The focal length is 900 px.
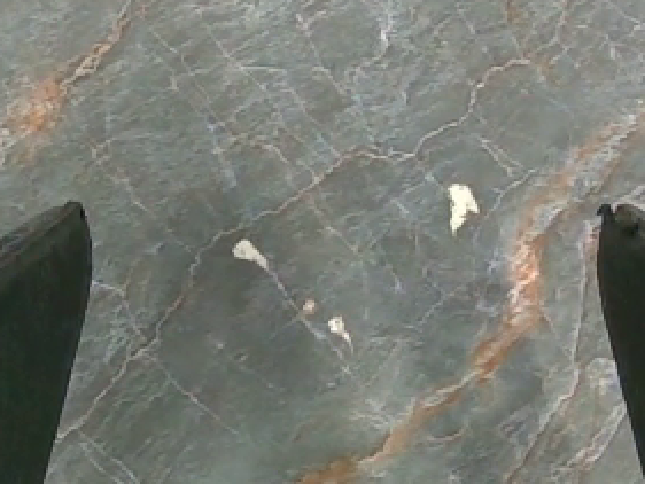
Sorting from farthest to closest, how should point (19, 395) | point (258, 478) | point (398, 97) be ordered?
point (398, 97) > point (258, 478) > point (19, 395)

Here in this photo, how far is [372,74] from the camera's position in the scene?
0.667ft

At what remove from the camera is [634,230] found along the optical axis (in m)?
0.131

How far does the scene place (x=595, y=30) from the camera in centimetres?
21.0

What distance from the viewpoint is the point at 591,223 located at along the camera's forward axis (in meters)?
0.199

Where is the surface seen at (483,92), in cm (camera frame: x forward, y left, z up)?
(20.4, -3.7, 3.5)

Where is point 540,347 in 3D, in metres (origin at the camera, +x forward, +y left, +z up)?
(0.192, -0.046, -0.022)

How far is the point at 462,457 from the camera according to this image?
0.186 m

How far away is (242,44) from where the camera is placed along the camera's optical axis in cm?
20.2

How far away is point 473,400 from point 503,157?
0.054 meters

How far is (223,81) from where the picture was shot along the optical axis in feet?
0.656

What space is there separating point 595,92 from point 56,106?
0.123 m

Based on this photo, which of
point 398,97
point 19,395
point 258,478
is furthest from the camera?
point 398,97

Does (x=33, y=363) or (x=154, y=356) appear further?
(x=154, y=356)

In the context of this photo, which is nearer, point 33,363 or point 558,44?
point 33,363

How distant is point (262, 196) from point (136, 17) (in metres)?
0.051

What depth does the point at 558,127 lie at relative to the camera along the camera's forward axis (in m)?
0.204

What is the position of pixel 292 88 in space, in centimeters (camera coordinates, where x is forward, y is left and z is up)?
(20.1, 0.7, 3.5)

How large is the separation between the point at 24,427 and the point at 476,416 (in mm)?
96

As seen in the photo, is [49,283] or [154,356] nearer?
[49,283]

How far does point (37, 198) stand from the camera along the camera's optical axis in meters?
0.191

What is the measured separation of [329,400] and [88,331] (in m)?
0.051

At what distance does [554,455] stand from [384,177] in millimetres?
68
